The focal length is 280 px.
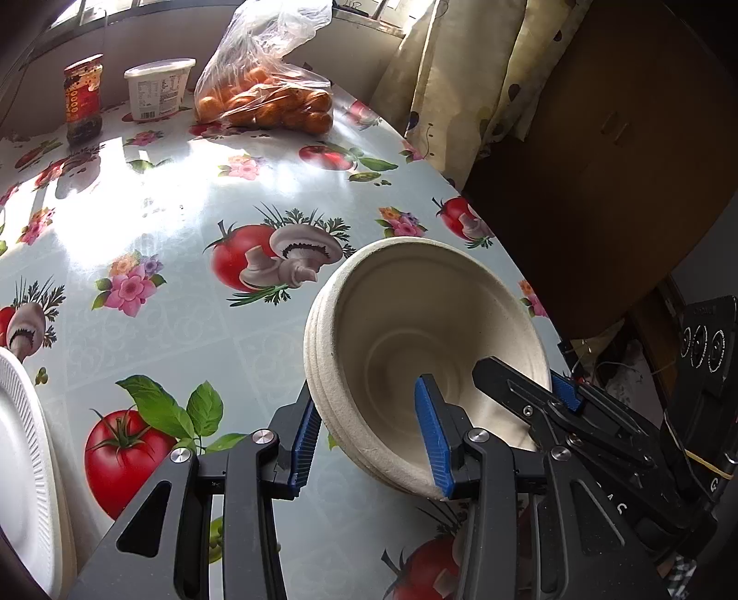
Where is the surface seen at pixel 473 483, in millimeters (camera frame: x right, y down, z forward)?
(29, 48, 63)

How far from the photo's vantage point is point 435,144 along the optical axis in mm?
475

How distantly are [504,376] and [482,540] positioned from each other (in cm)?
9.8

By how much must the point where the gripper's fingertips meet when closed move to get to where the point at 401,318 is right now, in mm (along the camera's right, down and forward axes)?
(20, -30, 34)

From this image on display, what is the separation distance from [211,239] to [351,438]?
0.179 metres

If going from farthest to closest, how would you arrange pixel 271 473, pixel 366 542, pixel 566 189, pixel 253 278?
pixel 566 189 → pixel 253 278 → pixel 366 542 → pixel 271 473

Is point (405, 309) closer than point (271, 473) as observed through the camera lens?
No

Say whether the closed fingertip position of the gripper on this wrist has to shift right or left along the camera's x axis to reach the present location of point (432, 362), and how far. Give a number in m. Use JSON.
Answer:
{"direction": "right", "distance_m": 0.041}

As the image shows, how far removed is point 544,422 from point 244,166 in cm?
32.2

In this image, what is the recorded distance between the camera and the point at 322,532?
111 millimetres

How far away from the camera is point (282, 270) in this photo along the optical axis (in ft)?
0.639

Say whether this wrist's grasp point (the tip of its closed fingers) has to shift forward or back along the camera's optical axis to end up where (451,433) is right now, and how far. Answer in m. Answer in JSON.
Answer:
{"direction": "back", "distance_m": 0.050}

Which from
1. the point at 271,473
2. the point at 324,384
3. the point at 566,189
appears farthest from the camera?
the point at 566,189

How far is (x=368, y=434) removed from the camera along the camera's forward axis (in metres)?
0.086

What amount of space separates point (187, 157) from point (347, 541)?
36.2 cm

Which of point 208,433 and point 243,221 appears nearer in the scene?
point 208,433

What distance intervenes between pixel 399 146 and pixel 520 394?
0.366 metres

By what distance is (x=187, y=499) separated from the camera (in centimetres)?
4.9

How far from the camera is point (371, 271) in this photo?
0.452ft

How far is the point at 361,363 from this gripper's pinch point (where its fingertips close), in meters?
0.019

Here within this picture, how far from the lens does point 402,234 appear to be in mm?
267

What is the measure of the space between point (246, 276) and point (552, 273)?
3.029 feet

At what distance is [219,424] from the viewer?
0.125 metres

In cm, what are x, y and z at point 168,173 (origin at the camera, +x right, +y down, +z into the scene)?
(-19.9, -13.7, 20.8)

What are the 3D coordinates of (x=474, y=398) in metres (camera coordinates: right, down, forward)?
(0.065, 0.053, 0.156)

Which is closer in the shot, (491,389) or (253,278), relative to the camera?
(491,389)

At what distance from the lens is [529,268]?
0.848 m
